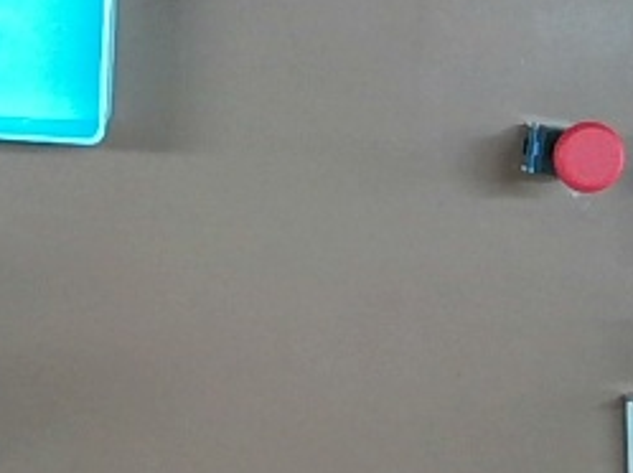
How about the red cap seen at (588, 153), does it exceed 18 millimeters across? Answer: yes
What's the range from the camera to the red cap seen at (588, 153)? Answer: ~0.533 meters
